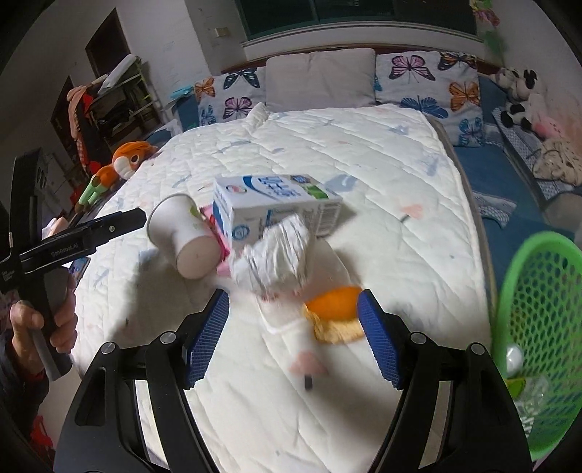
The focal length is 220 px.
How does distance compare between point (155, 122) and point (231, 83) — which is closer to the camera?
point (231, 83)

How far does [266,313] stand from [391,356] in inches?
5.21

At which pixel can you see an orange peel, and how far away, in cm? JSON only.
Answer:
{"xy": [335, 307], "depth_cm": 15.1}

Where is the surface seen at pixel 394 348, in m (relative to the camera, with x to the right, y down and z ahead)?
(0.037, 0.042, 0.069)

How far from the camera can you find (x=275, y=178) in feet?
0.709

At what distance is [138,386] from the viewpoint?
15.0 centimetres

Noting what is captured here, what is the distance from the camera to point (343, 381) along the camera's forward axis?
0.439ft

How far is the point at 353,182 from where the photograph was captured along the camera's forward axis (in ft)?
0.890

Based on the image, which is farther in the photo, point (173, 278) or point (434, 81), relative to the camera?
point (434, 81)

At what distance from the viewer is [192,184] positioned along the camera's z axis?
14.65 inches

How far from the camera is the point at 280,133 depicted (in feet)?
1.387

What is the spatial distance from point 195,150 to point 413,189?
1.590ft

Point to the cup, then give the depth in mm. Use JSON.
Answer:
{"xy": [182, 237], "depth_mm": 196}

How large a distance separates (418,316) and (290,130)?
1.328 feet

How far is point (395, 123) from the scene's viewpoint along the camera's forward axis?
361 millimetres

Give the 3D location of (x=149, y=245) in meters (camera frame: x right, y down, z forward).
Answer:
(-0.217, 0.016, 0.290)

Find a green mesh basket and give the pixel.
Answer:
(538, 328)

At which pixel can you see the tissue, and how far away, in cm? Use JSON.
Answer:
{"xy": [273, 255], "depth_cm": 13.4}

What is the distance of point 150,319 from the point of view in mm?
204

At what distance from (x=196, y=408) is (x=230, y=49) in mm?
2128

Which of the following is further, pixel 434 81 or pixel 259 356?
pixel 434 81
